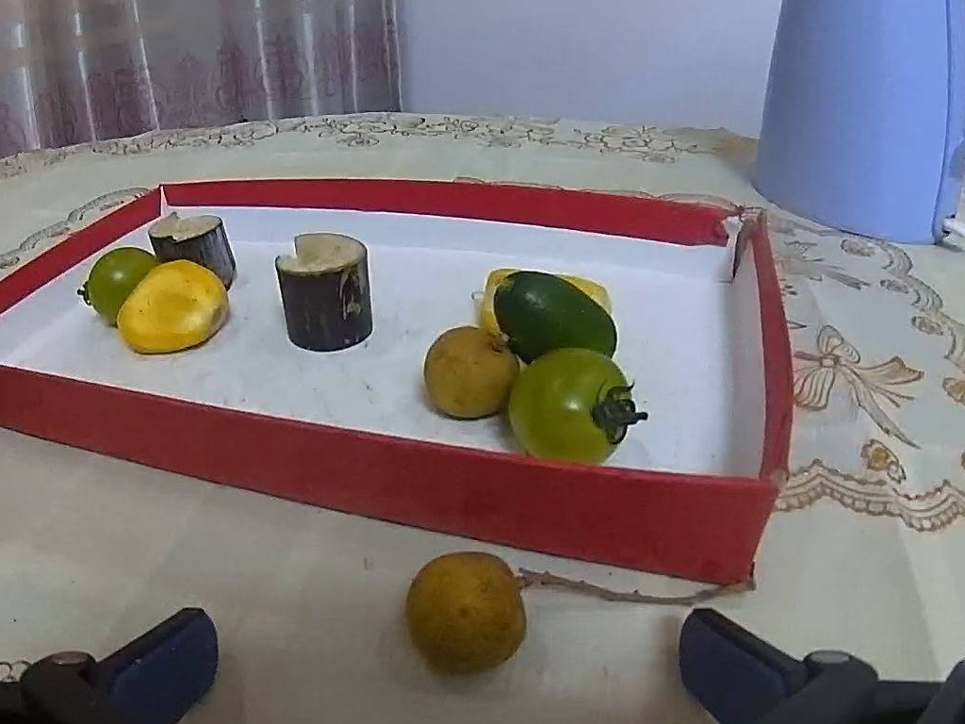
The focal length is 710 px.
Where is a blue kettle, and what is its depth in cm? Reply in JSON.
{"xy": [885, 65], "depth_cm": 32.3}
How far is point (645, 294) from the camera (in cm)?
29.3
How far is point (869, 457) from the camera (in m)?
0.204
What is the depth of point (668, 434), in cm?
21.8
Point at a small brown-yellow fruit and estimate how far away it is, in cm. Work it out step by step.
Pixel: (465, 626)
Endpoints: (466, 551), (466, 676)
Size in pixels = 676 - 551 = 125 px
Real size ~ 2.7 cm
Depth = focal length * real size / size in pixels = 710 * 2.7 / 125 = 15.3 cm
